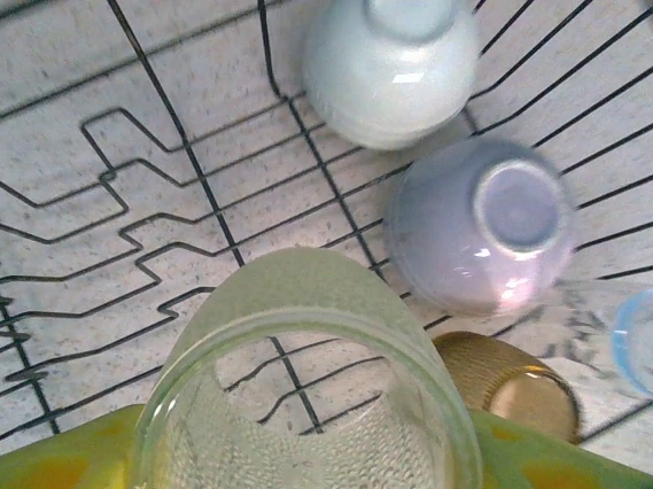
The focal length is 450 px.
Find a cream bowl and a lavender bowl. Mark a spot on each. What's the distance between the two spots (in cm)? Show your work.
Cream bowl: at (390, 63), depth ~ 25.0 cm
Lavender bowl: at (482, 224), depth ~ 22.9 cm
Gap in the image plane ~ 10.2 cm
Depth gap = 25.0 - 22.9 = 2.1 cm
Distance = sqrt(gap in the image plane**2 + depth gap**2) = sqrt(10.2**2 + 2.1**2) = 10.4 cm
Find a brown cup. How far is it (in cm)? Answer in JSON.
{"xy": [505, 385], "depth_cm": 20.8}
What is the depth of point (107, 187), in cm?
31.2
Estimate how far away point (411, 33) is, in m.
0.242
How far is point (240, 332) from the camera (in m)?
0.076
